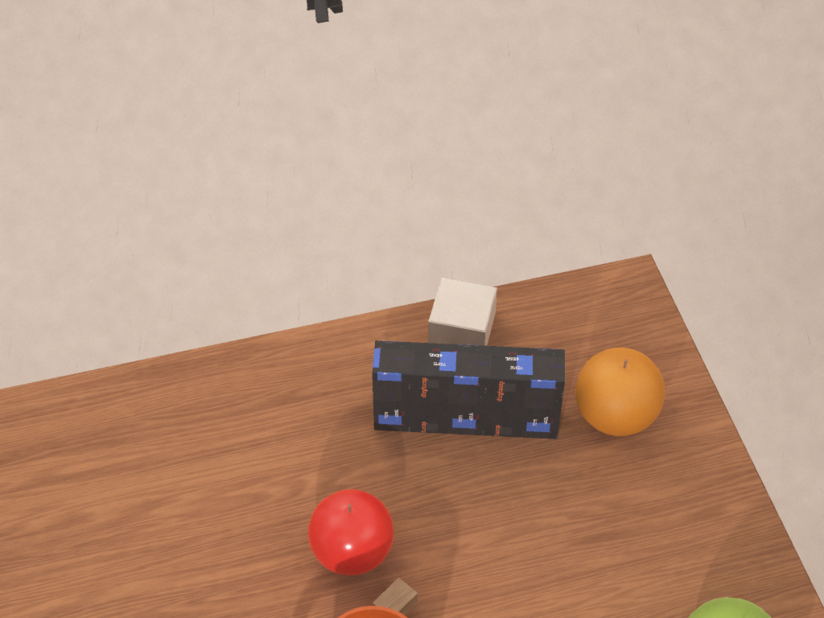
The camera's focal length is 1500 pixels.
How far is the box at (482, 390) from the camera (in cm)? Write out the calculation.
True size ≈ 16.8 cm
Edges: (373, 385), (562, 394)
Size in pixels = √((562 - 373)² + (394 - 385)²) = 189 px
Depth = focal length · true size / size in pixels = 1500 · 16.8 / 189 = 133.3 cm
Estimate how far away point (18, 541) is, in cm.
130.7
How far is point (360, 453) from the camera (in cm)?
136.5
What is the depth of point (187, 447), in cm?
136.9
